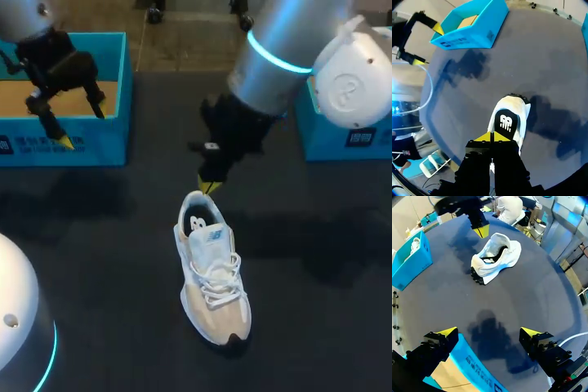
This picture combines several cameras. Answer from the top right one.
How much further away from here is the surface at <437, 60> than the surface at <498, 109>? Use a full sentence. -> Along the optical axis, the surface at <437, 60> is offset behind the surface at <498, 109> by 311 millimetres.
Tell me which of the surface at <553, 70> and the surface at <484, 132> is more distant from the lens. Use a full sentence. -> Given the surface at <553, 70> and the surface at <484, 132>, the farther one from the lens is the surface at <484, 132>.
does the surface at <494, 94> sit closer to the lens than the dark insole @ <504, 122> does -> no
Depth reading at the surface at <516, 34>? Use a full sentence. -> Seen from the camera, the surface at <516, 34> lies at a depth of 266 millimetres.
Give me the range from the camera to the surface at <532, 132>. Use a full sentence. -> Measured from the camera, the surface at <532, 132> is 235 millimetres away.
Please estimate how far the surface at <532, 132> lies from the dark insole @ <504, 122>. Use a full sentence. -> The vector from the surface at <532, 132> to the dark insole @ <504, 122> has a length of 115 millimetres.
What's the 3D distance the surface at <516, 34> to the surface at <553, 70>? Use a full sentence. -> The real-world distance between the surface at <516, 34> and the surface at <553, 70> is approximately 203 millimetres.
